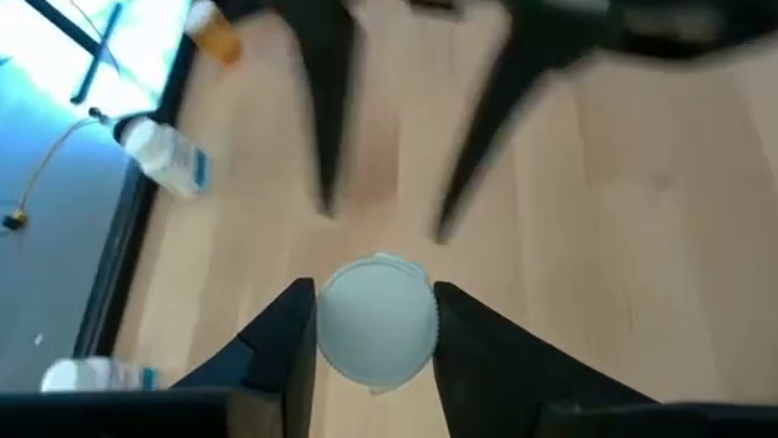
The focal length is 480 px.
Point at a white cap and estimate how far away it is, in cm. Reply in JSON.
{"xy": [377, 306], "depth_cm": 10.4}
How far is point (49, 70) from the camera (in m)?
3.19
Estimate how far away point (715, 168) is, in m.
0.29
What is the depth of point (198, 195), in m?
0.51
